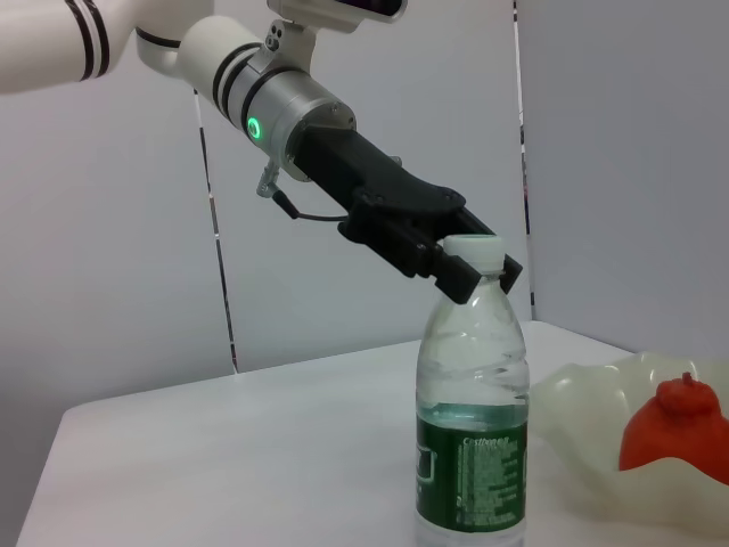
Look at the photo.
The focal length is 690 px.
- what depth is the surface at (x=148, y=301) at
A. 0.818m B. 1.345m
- A
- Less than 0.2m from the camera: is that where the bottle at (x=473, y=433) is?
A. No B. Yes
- A
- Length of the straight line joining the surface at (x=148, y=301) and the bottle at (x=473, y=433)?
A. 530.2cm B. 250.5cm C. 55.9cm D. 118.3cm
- C
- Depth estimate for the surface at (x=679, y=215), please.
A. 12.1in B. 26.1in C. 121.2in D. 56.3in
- B
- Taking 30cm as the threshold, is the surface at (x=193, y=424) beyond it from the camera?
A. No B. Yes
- B
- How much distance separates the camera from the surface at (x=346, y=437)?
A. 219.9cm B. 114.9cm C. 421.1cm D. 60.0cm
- D
